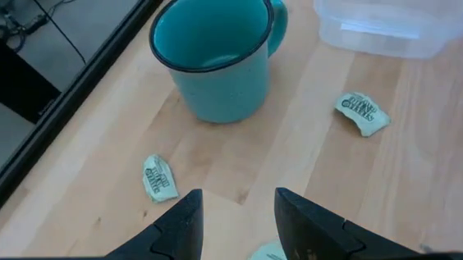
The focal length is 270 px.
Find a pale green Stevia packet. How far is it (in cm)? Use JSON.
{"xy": [356, 106], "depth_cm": 26.4}
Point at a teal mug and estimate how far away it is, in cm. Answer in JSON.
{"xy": [216, 37], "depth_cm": 29.9}
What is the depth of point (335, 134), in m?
0.266
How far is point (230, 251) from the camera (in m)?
0.234
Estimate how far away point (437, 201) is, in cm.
22.1
